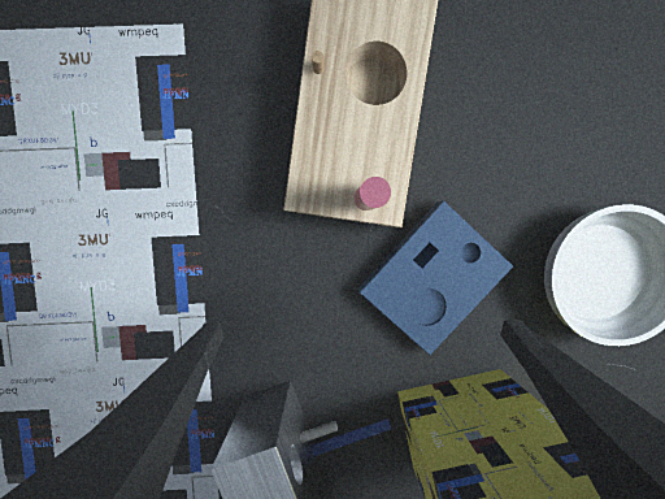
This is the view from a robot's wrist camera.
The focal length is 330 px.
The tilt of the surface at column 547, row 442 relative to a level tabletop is 90 deg.
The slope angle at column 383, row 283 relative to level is 0 deg.
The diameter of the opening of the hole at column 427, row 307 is 0.023 m.
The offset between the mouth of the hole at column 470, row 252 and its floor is 0.005 m.
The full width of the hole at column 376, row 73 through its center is 0.033 m.
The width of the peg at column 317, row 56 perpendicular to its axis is 0.006 m.
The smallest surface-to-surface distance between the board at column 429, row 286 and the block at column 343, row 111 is 0.010 m.
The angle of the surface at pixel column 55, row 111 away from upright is 90 deg.
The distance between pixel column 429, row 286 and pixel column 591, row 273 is 0.102 m.
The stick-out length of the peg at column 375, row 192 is 0.032 m.
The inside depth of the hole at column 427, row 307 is 0.003 m.
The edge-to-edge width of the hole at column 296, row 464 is 0.018 m.
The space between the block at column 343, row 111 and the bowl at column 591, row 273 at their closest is 0.089 m.
